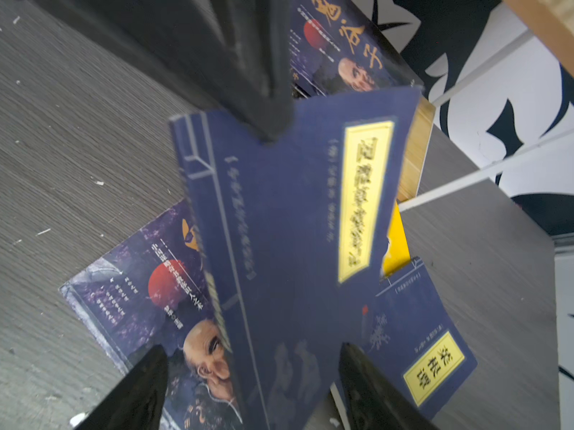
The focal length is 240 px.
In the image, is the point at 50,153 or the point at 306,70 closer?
the point at 50,153

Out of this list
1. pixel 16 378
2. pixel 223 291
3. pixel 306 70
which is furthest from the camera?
pixel 306 70

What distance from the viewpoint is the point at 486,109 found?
494 millimetres

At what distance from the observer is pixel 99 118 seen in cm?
21.9

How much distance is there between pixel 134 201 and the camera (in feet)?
0.71

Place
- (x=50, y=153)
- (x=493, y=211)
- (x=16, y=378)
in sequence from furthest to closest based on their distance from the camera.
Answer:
(x=493, y=211) → (x=50, y=153) → (x=16, y=378)

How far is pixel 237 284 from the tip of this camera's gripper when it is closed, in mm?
27

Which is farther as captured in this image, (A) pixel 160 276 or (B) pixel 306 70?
(B) pixel 306 70

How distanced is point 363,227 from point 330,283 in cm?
4.0

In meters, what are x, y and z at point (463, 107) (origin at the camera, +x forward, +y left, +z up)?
(0.504, -0.324, 0.189)

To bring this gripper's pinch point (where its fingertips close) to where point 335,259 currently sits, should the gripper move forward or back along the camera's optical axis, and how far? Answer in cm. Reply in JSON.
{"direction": "forward", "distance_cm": 5.9}

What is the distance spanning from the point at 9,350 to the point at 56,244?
0.251 feet

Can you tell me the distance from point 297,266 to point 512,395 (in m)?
0.47

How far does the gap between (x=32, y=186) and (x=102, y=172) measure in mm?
54

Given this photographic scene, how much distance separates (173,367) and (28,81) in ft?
0.92

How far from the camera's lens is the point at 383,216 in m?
0.17

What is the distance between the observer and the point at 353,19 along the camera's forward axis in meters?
0.33

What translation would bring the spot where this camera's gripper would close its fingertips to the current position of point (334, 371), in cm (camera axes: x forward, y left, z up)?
(8.7, -4.7, -5.4)

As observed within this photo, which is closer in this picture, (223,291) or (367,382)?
(367,382)

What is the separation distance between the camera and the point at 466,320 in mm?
393

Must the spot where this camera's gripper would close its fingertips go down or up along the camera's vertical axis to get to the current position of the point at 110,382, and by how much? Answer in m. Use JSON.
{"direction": "down", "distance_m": 0.074}

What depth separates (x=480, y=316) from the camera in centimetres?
40.9

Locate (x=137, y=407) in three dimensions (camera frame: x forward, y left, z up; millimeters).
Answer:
(60, 40, -49)

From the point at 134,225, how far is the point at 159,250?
0.132 ft

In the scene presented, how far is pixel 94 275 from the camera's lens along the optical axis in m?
0.17

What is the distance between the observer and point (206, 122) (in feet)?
0.26

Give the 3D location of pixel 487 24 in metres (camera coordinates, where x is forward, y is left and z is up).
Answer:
(0.414, -0.296, 0.268)
